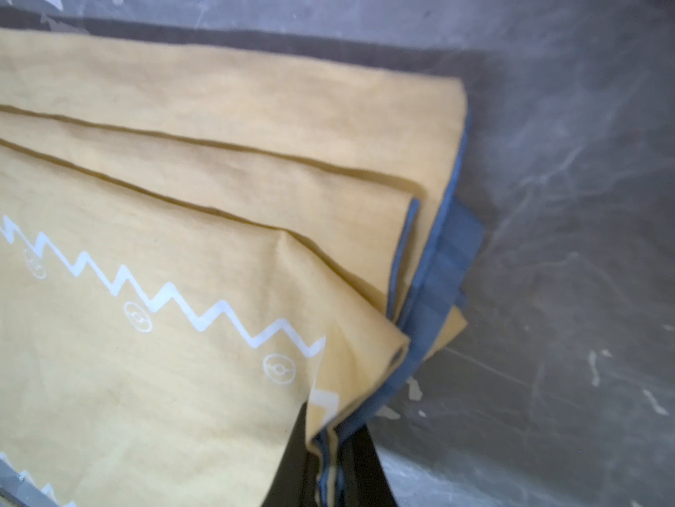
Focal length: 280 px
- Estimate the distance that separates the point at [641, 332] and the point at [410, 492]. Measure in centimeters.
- 8.2 centimeters
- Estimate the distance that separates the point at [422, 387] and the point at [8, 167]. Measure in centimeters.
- 16.1 centimeters
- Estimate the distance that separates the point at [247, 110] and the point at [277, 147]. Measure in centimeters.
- 1.2 centimeters
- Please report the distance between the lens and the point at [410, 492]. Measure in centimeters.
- 10.2 centimeters
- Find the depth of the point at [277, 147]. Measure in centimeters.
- 7.5 centimeters
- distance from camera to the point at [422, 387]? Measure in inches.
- 3.6 inches
